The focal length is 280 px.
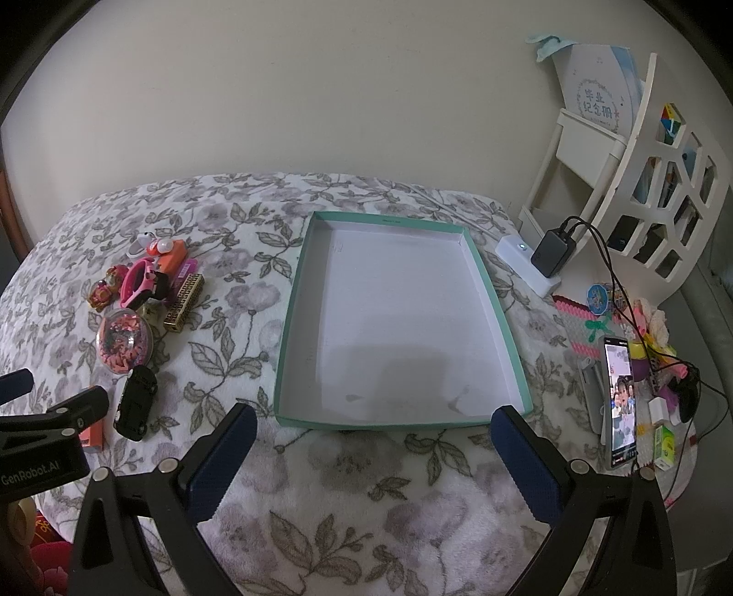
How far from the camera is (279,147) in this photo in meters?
0.499

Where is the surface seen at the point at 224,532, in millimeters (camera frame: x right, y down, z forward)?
(-119, 169, 158)

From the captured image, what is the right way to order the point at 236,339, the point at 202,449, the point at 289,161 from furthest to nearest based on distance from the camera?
the point at 289,161 > the point at 236,339 > the point at 202,449

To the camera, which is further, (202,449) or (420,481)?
(420,481)

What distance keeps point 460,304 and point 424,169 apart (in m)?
0.366

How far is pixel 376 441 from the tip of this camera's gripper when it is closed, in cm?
12.0

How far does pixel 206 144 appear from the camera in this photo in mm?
470

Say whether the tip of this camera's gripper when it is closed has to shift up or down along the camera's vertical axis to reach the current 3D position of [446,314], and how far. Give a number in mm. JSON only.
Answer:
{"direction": "up", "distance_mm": 46}

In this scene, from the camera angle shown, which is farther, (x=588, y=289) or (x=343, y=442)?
(x=588, y=289)

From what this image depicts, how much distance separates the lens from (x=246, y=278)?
32.7 centimetres

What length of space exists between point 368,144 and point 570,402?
57.5 cm

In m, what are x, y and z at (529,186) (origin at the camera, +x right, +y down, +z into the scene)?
(0.378, -0.326, 0.540)

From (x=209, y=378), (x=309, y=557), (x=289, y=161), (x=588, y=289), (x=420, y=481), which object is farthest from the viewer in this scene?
(x=289, y=161)

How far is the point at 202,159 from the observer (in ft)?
1.628

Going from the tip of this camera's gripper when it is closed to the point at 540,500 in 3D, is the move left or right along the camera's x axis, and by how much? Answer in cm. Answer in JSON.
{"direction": "right", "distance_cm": 5.0}

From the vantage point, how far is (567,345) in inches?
12.79

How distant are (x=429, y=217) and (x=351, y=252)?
0.184 metres

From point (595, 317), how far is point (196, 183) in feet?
2.798

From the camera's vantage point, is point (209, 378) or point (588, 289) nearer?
point (209, 378)

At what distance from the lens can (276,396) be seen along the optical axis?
229 mm

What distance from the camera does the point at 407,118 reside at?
455 millimetres

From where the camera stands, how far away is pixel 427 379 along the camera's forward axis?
270mm

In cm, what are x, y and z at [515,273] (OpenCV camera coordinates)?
(22.8, -7.8, 40.1)

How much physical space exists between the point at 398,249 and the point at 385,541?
0.352 meters

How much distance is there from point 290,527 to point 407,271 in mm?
316

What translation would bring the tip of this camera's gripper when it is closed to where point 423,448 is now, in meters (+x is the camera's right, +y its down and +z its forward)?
(0.045, 0.074, 0.100)

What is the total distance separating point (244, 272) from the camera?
0.332 m
